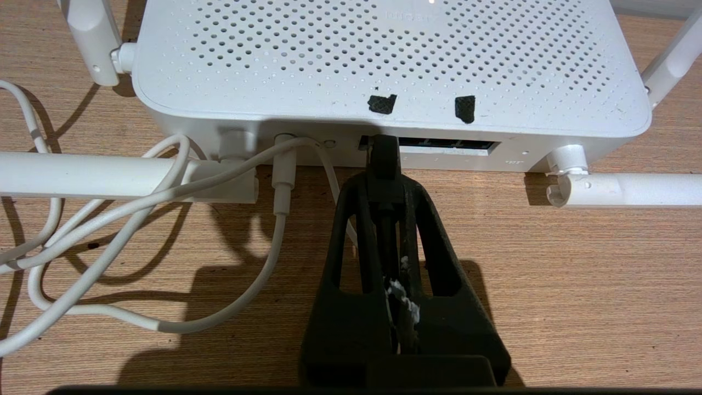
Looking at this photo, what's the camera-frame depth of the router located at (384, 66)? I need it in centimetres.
About 12.9 cm.
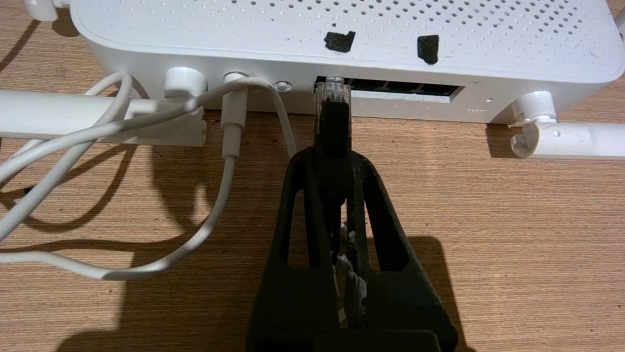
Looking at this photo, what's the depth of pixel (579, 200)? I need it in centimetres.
About 15.5 cm.
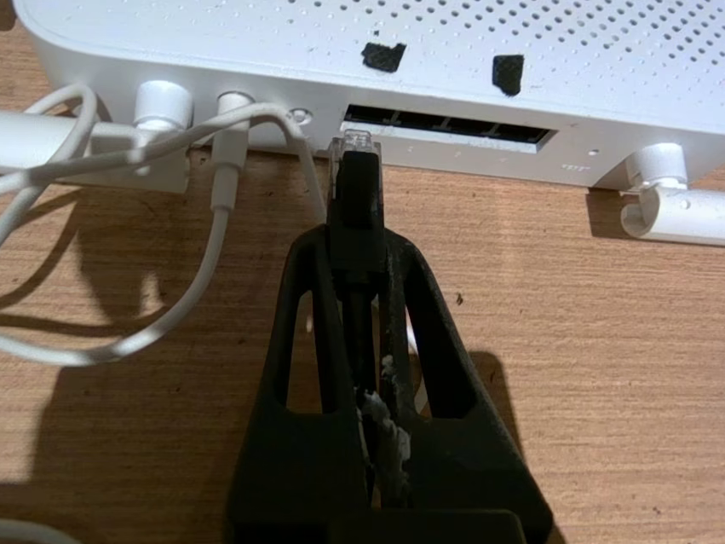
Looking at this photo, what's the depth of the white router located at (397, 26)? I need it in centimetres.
About 13.2 cm.
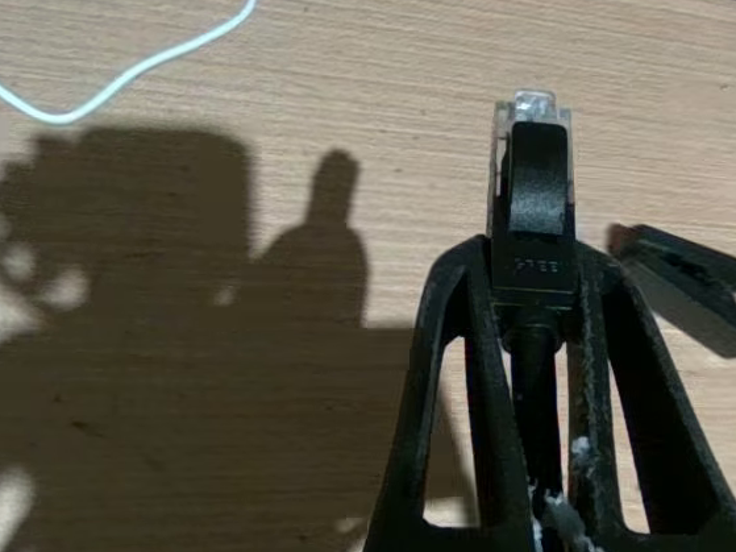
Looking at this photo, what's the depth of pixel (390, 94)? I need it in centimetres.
About 31.3 cm.
